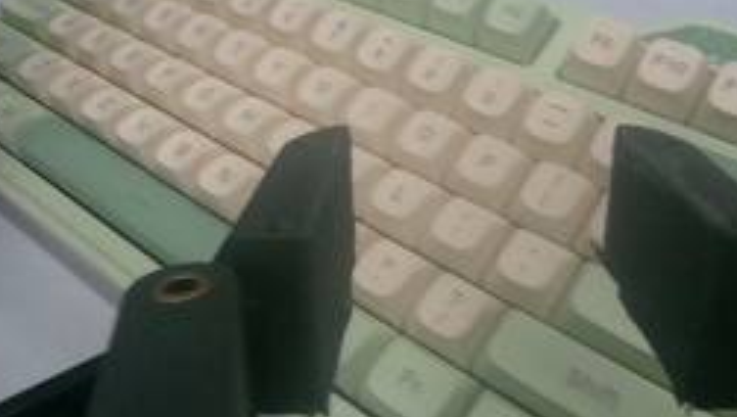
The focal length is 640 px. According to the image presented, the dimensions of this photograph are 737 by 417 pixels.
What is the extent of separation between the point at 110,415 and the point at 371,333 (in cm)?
9.1

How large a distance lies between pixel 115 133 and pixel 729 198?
0.179 metres

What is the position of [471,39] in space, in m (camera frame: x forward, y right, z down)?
(0.188, 0.031, -0.051)

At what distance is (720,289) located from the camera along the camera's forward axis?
0.236 feet

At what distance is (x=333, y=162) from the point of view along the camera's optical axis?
3.73 inches

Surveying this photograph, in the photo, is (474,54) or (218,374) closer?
(218,374)

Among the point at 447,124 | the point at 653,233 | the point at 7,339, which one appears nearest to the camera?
the point at 653,233

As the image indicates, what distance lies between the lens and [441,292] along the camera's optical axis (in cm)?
14.6

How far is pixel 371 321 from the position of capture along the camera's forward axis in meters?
0.149

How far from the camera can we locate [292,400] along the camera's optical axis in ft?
0.273

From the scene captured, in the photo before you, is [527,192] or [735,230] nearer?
[735,230]

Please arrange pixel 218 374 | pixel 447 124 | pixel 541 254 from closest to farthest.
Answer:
pixel 218 374 < pixel 541 254 < pixel 447 124

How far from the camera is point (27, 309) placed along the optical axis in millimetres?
209

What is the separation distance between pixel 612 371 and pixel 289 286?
3.20 inches

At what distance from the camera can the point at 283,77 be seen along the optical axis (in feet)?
0.641

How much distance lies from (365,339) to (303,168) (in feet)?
0.210

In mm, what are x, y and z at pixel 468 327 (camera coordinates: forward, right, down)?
(139, 22, 26)

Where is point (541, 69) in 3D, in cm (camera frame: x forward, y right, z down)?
(17.8, 5.0, -4.0)

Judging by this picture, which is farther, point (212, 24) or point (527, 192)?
point (212, 24)

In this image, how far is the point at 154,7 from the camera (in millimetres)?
230

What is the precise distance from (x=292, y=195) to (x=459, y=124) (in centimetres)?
9.4

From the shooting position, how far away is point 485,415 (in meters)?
0.130

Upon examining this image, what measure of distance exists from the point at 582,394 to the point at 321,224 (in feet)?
0.246
